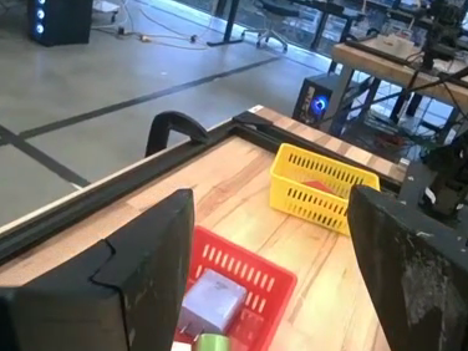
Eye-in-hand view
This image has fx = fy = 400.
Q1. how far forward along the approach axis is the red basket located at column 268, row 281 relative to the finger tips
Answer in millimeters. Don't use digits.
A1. Two hundred thirteen millimetres

